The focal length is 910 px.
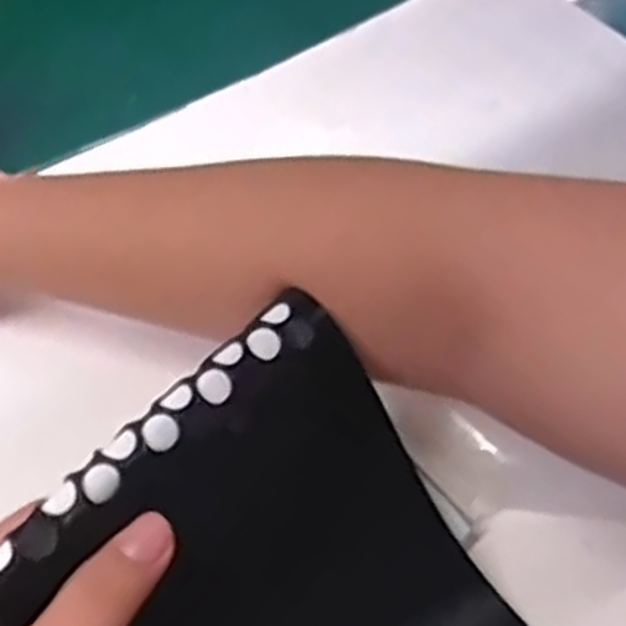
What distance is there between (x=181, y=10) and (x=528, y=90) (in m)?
0.535

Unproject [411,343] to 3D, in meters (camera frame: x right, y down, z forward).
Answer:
(0.031, 0.009, 0.287)

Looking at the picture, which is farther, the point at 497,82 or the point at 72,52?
the point at 72,52

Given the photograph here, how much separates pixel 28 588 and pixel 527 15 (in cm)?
43.7

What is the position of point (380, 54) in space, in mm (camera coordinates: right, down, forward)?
(39, -151, 522)

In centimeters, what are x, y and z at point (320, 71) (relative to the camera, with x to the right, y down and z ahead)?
(0.4, -14.3, 52.7)

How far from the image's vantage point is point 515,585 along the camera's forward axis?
13.89 inches

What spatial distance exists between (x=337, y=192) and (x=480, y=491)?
0.440 ft

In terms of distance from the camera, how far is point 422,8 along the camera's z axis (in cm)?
52.9

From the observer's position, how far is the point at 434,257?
274mm

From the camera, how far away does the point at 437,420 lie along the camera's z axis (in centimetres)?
36.2

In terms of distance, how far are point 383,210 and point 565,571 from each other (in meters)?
0.160

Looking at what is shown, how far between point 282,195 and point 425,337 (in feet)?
0.238

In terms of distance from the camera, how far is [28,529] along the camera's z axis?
0.806 ft

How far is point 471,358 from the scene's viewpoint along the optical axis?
0.278 metres

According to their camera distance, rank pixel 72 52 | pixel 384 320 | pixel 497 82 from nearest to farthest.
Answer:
pixel 384 320 < pixel 497 82 < pixel 72 52

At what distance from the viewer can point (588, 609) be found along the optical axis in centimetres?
34.4

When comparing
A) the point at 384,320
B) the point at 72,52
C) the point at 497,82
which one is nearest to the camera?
the point at 384,320

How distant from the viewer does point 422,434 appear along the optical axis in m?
0.365

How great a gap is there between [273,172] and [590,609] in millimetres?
198

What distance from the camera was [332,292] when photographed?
0.962 feet

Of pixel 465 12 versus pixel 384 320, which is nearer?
pixel 384 320
